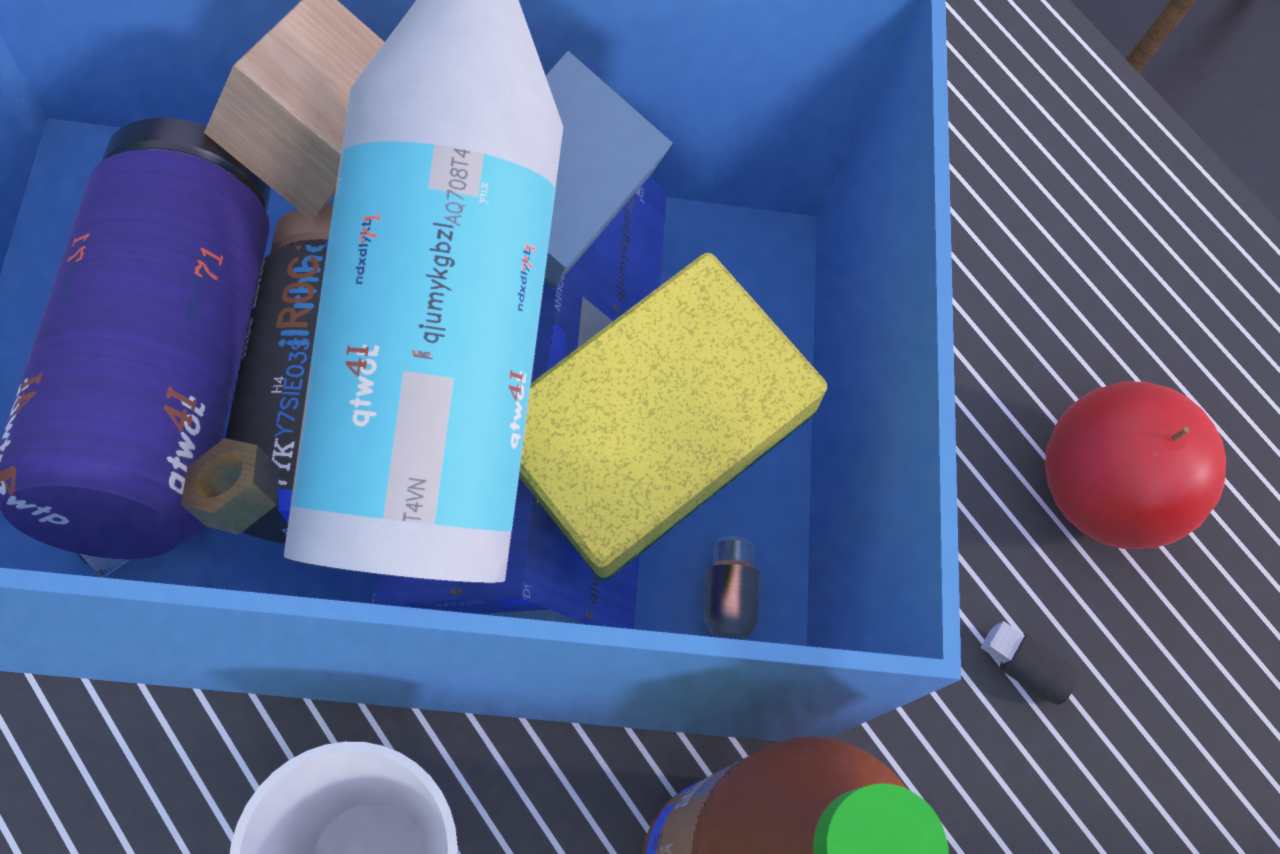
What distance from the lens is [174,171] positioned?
0.429 metres

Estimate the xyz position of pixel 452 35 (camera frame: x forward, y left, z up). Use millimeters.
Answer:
(354, 54, 114)

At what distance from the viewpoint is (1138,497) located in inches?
19.99

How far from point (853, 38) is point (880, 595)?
0.717 ft

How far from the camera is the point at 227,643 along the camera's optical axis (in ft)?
1.280

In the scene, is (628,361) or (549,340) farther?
(549,340)

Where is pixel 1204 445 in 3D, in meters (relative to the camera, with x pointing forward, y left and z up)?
(0.511, -0.237, -0.008)

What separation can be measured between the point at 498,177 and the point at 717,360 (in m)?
0.108

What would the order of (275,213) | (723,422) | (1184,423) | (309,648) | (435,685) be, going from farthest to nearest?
(275,213) > (1184,423) > (435,685) > (723,422) > (309,648)

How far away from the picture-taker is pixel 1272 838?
523 millimetres

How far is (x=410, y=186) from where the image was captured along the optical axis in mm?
344

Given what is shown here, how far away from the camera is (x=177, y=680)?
0.475m

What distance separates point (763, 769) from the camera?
1.149 ft

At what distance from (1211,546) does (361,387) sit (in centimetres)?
41.8

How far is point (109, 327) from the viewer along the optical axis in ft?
1.291

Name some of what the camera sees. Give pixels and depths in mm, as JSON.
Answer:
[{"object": "sponge", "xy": [661, 414], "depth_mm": 414}, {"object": "jar", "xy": [136, 345], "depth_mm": 393}]

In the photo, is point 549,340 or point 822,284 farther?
point 822,284

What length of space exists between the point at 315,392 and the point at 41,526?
118mm
